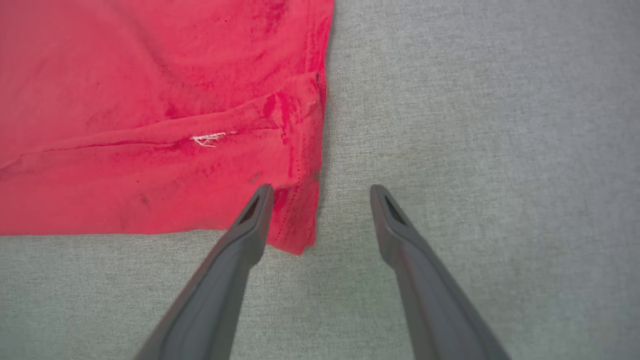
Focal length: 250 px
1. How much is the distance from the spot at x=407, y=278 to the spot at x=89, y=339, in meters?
Estimated: 0.21 meters.
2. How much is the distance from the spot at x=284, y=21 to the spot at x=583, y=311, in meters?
Estimated: 0.25 meters.
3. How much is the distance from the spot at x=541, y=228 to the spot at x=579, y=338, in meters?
Estimated: 0.06 meters.
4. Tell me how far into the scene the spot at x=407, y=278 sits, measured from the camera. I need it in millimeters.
Looks like 70 millimeters.
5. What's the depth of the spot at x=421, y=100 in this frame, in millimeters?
150 millimeters, roughly.
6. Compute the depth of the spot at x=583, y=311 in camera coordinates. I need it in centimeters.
It's 13 centimeters away.
